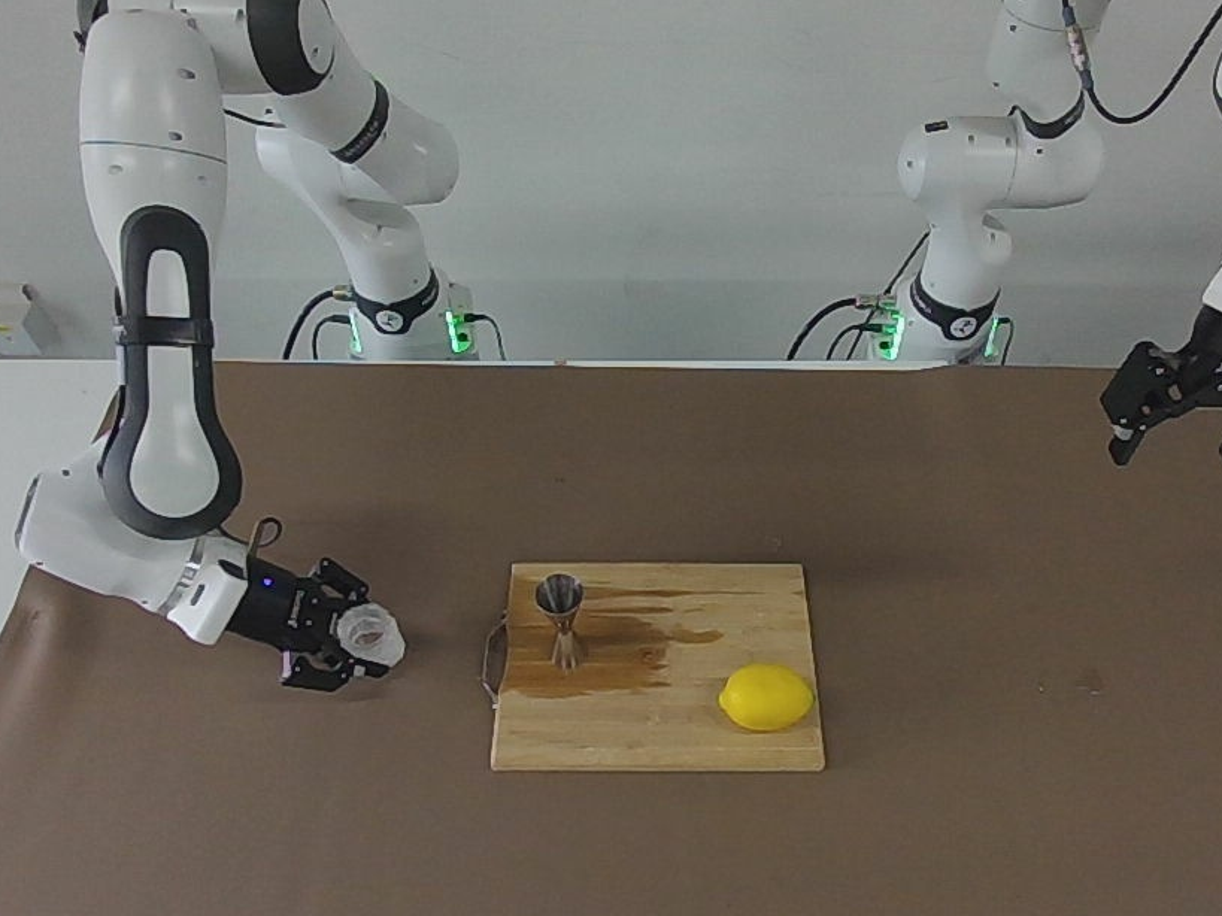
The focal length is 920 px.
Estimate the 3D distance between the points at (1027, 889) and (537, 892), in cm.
45.1
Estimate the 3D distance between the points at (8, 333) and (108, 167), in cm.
148.1
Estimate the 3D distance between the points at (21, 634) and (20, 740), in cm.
13.1
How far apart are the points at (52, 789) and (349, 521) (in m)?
0.398
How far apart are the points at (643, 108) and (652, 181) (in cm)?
14.1
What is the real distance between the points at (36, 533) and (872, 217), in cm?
151.9
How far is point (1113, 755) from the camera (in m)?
0.922
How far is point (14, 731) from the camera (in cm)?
92.3
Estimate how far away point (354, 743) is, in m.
0.923
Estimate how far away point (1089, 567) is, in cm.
105.5
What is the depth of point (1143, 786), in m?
0.907
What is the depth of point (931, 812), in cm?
88.9
